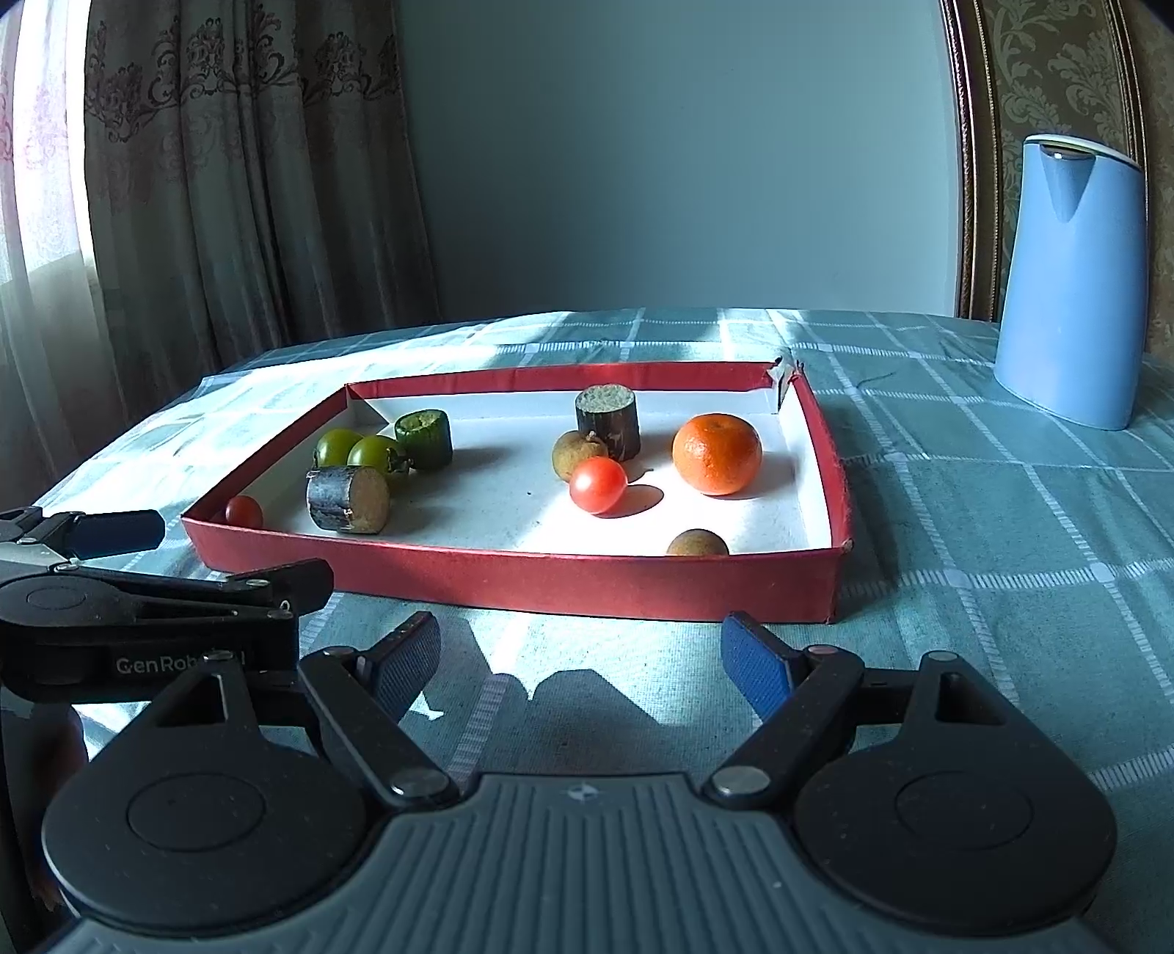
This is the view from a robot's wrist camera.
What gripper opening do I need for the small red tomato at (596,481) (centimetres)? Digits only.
2.7
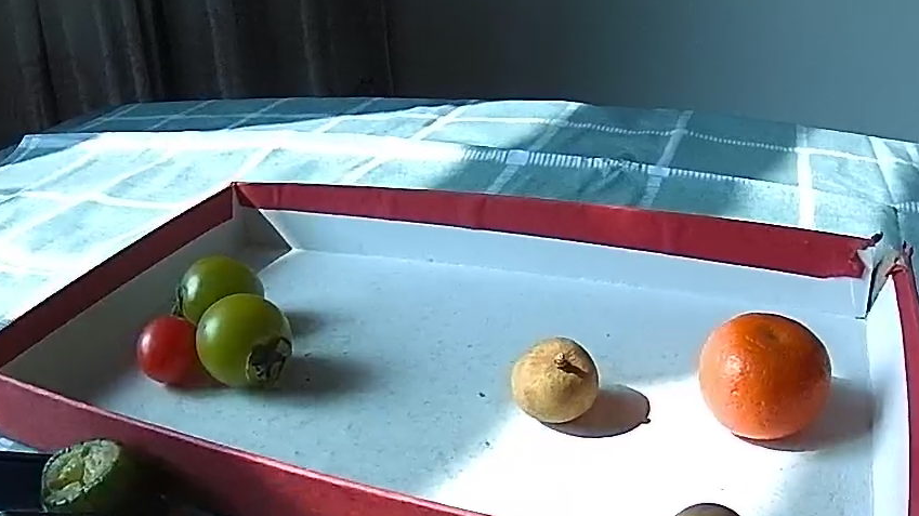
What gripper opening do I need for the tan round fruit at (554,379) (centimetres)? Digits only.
2.8
